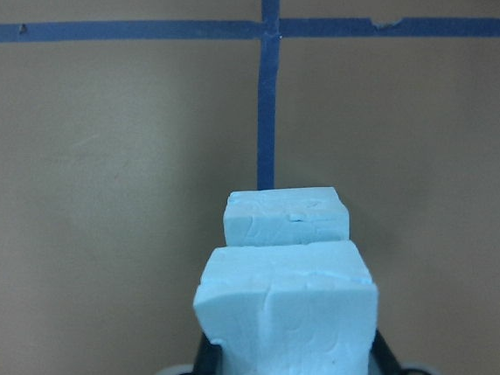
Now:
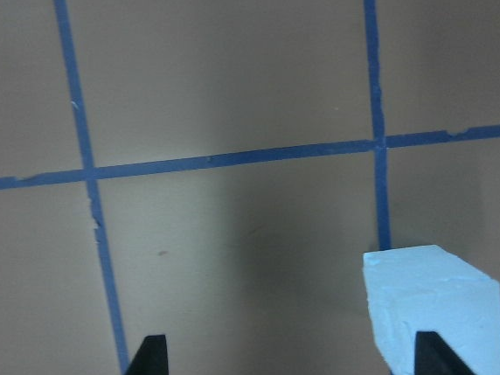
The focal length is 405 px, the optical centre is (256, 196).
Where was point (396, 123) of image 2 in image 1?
[297, 2]
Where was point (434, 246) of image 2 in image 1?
[331, 189]
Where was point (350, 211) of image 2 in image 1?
[222, 128]
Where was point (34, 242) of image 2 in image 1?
out of view
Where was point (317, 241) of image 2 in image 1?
[173, 167]
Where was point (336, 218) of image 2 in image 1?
[202, 135]
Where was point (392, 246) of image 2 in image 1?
[274, 184]
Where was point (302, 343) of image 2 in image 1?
[149, 305]
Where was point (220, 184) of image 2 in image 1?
[37, 67]
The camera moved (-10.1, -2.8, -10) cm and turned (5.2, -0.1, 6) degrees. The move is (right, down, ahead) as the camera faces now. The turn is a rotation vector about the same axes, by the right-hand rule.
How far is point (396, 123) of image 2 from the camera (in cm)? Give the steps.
In image 1: (297, 2)
Lens distortion: small
Corrected for the turn = (297, 2) rotated by (-5.2, 0.1, -6) degrees = (278, 42)
Parallax in x = 278 - 396 = -118 px
Pixels from centre = 278 - 256 = 22 px
Depth = (focal length * move right - pixels from centre * move ahead) / parallax = (405 * (-10.1) - 22 * (-10)) / (-118) = (-4090.5 - (-220)) / (-118) = -3870.5 / (-118) = 32.8 cm
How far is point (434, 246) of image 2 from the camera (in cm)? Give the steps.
In image 1: (331, 189)
Lens distortion: small
Corrected for the turn = (331, 189) rotated by (-5.2, 0.1, -6) degrees = (333, 218)
Parallax in x = 333 - 434 = -101 px
Pixels from centre = 333 - 256 = 77 px
Depth = (focal length * move right - pixels from centre * move ahead) / parallax = (405 * (-10.1) - 77 * (-10)) / (-101) = (-4090.5 - (-770)) / (-101) = -3320.5 / (-101) = 32.9 cm
